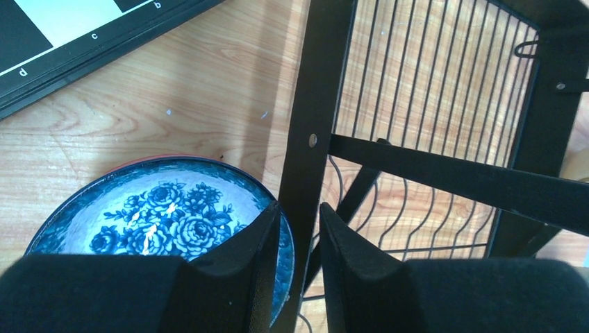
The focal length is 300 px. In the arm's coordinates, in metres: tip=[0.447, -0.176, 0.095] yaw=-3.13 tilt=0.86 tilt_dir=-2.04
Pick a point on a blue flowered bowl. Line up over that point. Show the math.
Blue flowered bowl: pixel (166, 207)
Going straight down, the gripper lands at: (247, 179)
Gap right in the picture ≈ -0.057 m
Gap up in the picture ≈ -0.007 m
Picture right, in the arm's axes = (cos(yaw), sin(yaw)) = (cos(-3.13), sin(-3.13)) = (-1.000, -0.012)
Picture up, in the arm's axes = (-sin(yaw), cos(yaw)) = (0.012, -1.000)
Move = gap right · picture right + gap up · picture up = -0.057 · (-1.000, -0.012) + (-0.007) · (0.012, -1.000) = (0.057, 0.008) m
New position = tip + move = (0.447, -0.176) + (0.057, 0.008) = (0.504, -0.168) m
Distance to move = √(0.057² + 0.008²) = 0.058 m
Already lined up (within 0.02 m)? 0.058 ≥ 0.02, so no
